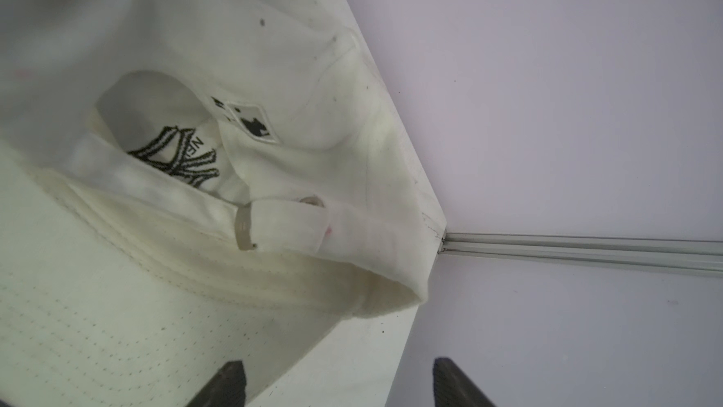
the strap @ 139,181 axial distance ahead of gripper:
3.8 cm
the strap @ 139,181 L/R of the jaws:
left
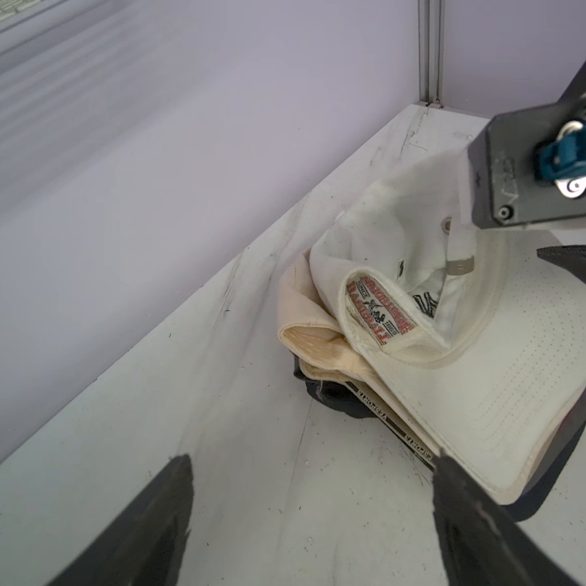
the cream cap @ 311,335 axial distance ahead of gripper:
10.4 cm
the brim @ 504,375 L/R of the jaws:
right
